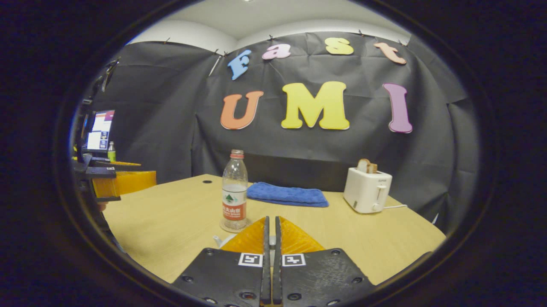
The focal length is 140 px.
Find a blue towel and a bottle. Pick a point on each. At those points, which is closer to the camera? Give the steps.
Blue towel: pixel (295, 196), depth ≈ 55.7 cm
Bottle: pixel (234, 222), depth ≈ 31.7 cm
Comparison: 31.7 < 55.7
Answer: bottle
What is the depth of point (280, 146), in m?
0.745
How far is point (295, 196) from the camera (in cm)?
55.8
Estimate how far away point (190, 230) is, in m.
0.290
